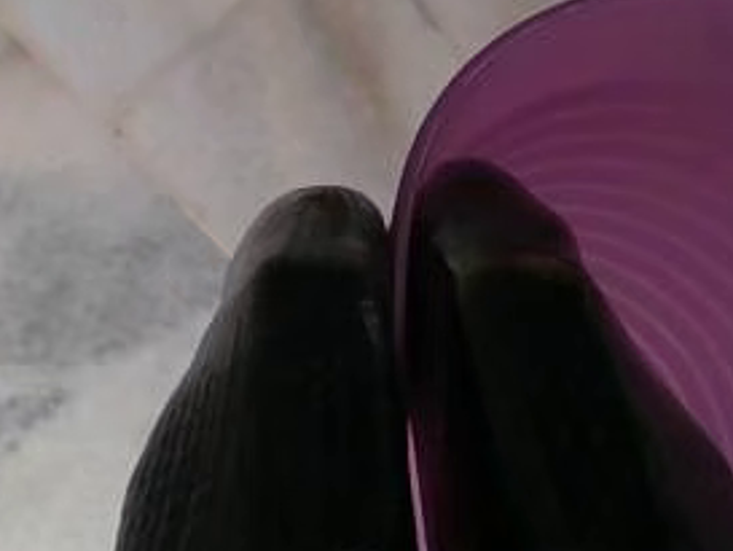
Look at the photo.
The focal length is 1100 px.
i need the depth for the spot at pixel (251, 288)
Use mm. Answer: 76 millimetres
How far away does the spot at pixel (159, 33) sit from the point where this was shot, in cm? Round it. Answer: 71 centimetres
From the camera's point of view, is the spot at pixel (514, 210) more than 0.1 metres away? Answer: nope
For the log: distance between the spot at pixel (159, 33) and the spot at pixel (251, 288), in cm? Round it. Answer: 66 centimetres
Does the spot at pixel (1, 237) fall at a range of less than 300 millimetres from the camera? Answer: nope
